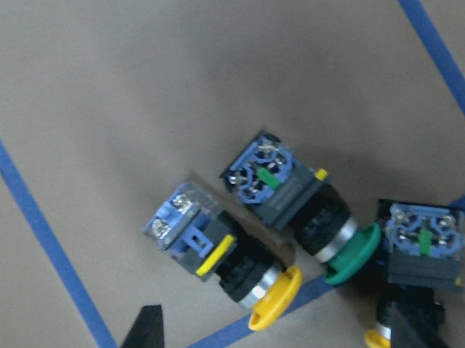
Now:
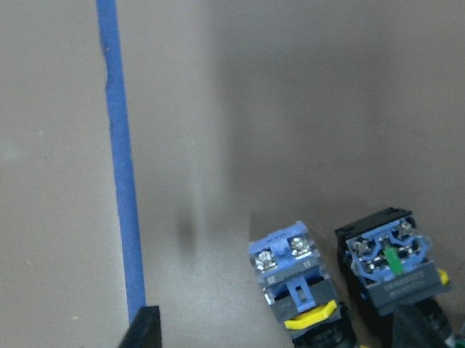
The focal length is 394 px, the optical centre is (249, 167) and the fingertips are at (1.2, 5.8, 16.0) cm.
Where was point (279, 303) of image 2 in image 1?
[184, 258]
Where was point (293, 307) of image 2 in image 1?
[196, 255]
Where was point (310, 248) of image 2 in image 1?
[190, 200]
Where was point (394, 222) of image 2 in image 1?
[252, 145]
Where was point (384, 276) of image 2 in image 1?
[266, 195]
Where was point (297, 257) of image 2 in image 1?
[183, 212]
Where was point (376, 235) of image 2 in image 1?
[243, 163]
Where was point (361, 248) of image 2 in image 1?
[237, 180]
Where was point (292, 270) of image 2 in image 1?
[181, 225]
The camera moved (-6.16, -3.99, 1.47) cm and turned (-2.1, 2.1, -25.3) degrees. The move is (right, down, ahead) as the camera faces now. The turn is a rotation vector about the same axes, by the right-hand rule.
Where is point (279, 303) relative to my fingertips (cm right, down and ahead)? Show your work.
In image 1: (184, 258)
Lens distortion: small
Without the rotation = (184, 258) rotated by (2.1, -2.1, 25.3) degrees = (140, 204)
Shift in x = 140 - 279 = -139 px
Pixels from centre = 140 - 249 = -109 px
Depth = (focal length * move right - pixels from centre * move ahead) / shift = (394 * (-6.16) - (-109) * 1.47) / (-139) = (-2427.04 - (-160.23)) / (-139) = -2266.81 / (-139) = 16.3 cm
Right of the camera = (x - centre x) * depth / focal length = (279 - 249) * 16.3 / 394 = 1.2 cm
Down from the camera = (y - centre y) * depth / focal length = (303 - 167) * 16.3 / 394 = 5.6 cm
Offset = (right, down, depth) - fingertips = (1.2, 5.6, 16.3) - (1.2, 5.8, 16.0) = (0.0, -0.2, 0.3) cm
Between the fingers? yes
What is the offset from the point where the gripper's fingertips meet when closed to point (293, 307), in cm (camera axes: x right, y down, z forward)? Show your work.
In image 1: (196, 255)
Lens distortion: small
Without the rotation = (196, 255) rotated by (2.1, -2.1, 25.3) degrees = (153, 207)
Shift in x = 153 - 293 = -140 px
Pixels from centre = 153 - 249 = -96 px
Depth = (focal length * move right - pixels from centre * move ahead) / shift = (394 * (-6.16) - (-96) * 1.47) / (-140) = (-2427.04 - (-141.12)) / (-140) = -2285.92 / (-140) = 16.3 cm
Right of the camera = (x - centre x) * depth / focal length = (293 - 249) * 16.3 / 394 = 1.8 cm
Down from the camera = (y - centre y) * depth / focal length = (307 - 167) * 16.3 / 394 = 5.8 cm
Offset = (right, down, depth) - fingertips = (1.8, 5.8, 16.3) - (1.2, 5.8, 16.0) = (0.6, 0.0, 0.3) cm
Between the fingers? yes
